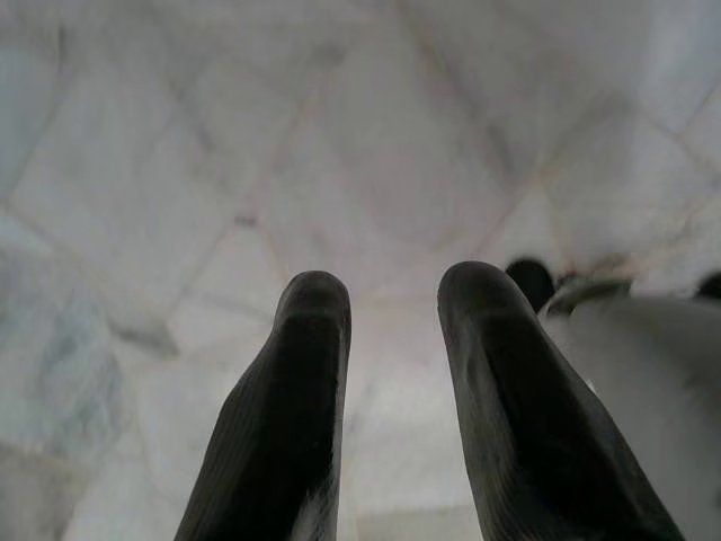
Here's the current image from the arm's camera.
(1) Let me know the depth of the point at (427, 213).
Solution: 63.0 cm
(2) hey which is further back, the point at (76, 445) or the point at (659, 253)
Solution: the point at (76, 445)
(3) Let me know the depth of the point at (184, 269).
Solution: 69.0 cm
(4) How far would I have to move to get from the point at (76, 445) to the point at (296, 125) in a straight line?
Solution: 63.5 cm
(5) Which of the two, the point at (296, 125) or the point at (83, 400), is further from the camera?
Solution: the point at (83, 400)
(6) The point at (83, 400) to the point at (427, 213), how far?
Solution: 62.3 cm
